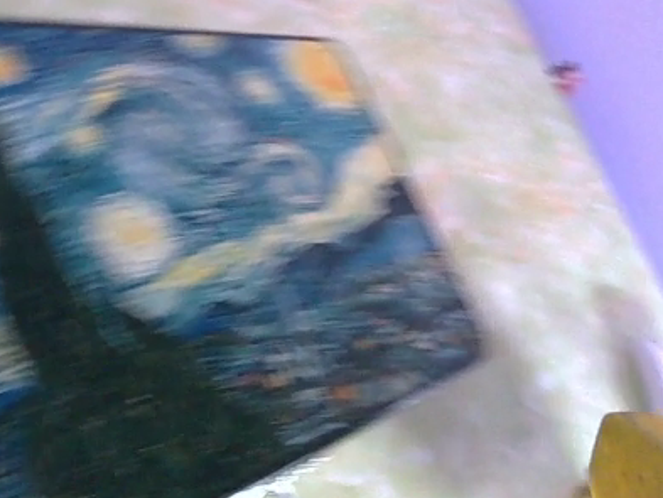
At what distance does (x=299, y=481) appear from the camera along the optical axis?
0.324m

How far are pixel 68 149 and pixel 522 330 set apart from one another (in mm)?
368

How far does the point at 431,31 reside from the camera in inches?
23.64

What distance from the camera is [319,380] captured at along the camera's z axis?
24.6 cm

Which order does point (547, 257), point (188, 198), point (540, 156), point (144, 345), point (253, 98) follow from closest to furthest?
point (144, 345), point (188, 198), point (253, 98), point (547, 257), point (540, 156)

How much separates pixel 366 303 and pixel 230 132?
9.0 centimetres

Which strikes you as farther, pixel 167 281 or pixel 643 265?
pixel 643 265

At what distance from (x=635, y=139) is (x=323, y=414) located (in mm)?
624

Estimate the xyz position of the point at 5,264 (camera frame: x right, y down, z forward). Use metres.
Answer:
(-0.096, 0.005, 0.188)

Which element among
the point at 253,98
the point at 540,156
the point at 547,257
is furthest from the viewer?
the point at 540,156

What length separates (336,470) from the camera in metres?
0.341

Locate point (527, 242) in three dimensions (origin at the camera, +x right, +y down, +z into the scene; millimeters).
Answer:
(157, -6, 549)

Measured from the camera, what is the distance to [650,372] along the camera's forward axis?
56.0cm

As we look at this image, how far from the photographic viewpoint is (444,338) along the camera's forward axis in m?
0.299

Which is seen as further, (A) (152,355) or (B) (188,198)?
(B) (188,198)

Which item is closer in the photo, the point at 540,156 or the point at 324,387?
the point at 324,387

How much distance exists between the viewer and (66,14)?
1.130 feet

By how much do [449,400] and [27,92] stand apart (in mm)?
302

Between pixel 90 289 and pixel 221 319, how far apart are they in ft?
0.155

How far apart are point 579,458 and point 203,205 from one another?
349 millimetres

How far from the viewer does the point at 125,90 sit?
24.1 centimetres

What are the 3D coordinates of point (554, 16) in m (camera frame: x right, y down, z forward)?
(0.263, -0.276, 0.784)

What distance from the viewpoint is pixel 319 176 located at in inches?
11.42
